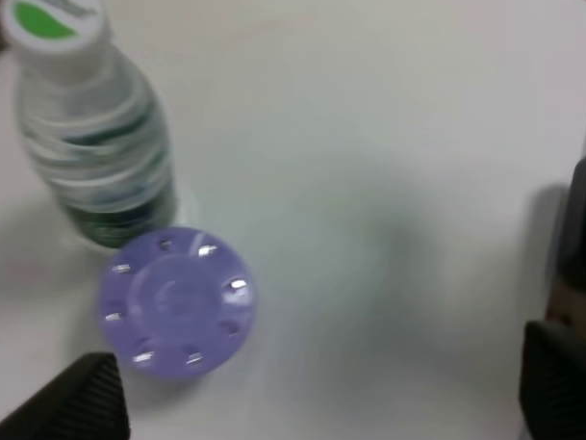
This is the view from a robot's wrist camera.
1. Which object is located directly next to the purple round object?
The clear bottle.
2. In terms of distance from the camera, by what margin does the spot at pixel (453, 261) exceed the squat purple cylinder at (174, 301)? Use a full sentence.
From the camera, the spot at pixel (453, 261) is more distant than the squat purple cylinder at (174, 301) by 0.099m.
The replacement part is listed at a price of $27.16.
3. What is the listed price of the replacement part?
$27.16
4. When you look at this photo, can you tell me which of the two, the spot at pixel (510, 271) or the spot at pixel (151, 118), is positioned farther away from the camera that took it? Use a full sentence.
As for the spot at pixel (510, 271) and the spot at pixel (151, 118), the farther away is the spot at pixel (510, 271).
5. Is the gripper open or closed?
It is open.
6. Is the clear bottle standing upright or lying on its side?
The clear bottle is standing upright.
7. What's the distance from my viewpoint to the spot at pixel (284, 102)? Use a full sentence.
By my estimate, the spot at pixel (284, 102) is 0.389m from the camera.
